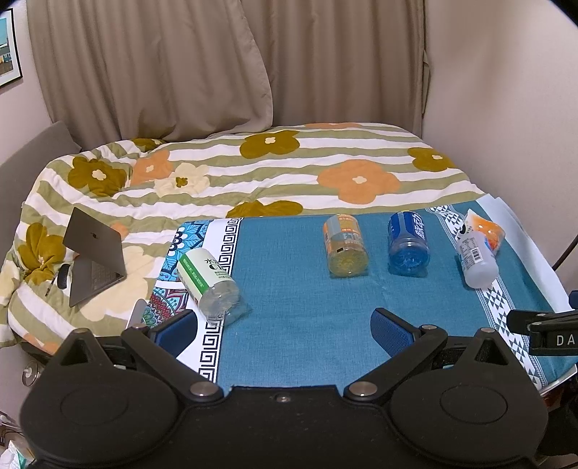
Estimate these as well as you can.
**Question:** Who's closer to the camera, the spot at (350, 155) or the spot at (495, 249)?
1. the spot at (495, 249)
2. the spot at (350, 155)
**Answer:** 1

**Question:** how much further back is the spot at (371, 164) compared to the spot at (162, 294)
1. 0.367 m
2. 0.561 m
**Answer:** 2

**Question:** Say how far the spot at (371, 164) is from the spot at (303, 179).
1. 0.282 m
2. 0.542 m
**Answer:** 1

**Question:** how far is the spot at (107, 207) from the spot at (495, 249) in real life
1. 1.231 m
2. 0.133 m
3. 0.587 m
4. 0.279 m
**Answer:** 1

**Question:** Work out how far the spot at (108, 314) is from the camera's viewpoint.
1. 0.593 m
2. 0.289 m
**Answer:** 1

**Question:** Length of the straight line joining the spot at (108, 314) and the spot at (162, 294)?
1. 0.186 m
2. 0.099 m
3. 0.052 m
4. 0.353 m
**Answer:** 4

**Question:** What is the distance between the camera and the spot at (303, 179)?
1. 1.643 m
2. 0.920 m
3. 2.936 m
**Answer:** 2

